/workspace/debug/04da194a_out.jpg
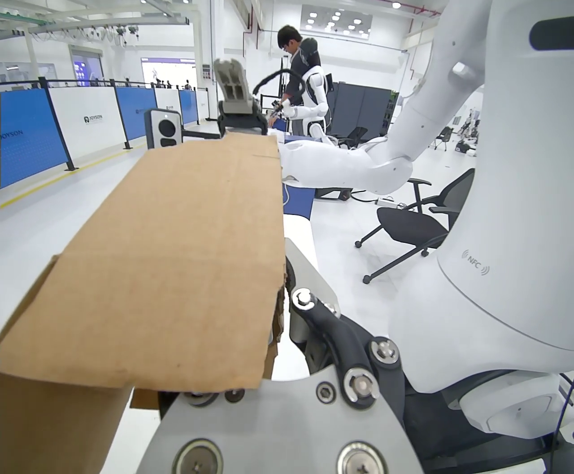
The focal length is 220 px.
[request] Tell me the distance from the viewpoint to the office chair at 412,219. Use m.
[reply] 1.46 m
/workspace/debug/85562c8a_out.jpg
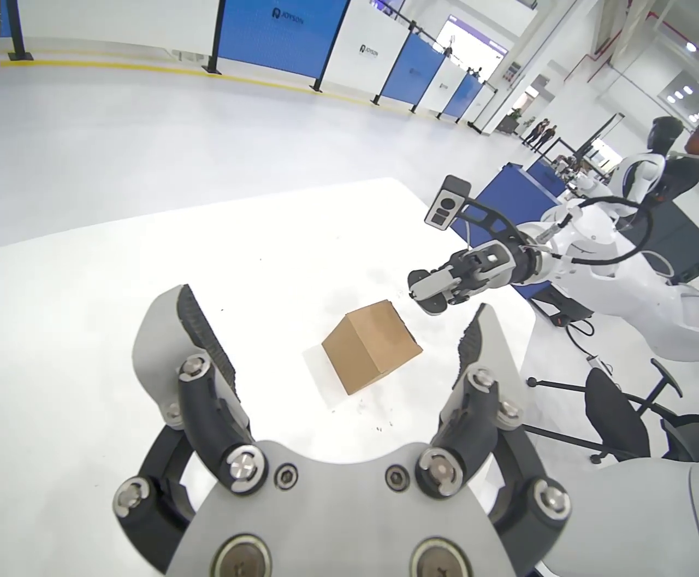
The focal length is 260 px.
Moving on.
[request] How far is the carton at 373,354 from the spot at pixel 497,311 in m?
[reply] 0.47 m
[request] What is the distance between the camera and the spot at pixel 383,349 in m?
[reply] 0.31 m
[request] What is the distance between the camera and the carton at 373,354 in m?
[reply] 0.30 m
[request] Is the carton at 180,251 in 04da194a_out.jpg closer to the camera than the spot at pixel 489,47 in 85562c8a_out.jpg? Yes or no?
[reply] yes
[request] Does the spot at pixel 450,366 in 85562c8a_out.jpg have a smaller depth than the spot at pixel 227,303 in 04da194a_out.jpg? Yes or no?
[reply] no
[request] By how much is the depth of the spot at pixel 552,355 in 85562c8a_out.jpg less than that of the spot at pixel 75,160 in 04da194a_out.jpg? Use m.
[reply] 0.89 m
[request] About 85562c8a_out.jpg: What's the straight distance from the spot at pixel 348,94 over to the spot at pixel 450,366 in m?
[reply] 4.45 m
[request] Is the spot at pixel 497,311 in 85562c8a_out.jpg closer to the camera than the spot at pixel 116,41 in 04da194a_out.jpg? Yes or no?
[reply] yes
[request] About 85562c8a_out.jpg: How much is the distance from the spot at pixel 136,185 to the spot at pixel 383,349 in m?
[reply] 1.52 m
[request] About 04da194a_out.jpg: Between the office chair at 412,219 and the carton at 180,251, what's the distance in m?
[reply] 1.69 m
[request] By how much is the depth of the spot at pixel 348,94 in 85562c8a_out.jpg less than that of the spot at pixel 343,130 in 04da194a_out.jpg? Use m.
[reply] 1.69 m
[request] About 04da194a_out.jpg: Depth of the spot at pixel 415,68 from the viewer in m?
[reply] 5.74 m
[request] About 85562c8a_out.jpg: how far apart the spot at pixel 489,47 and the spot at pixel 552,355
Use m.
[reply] 7.03 m
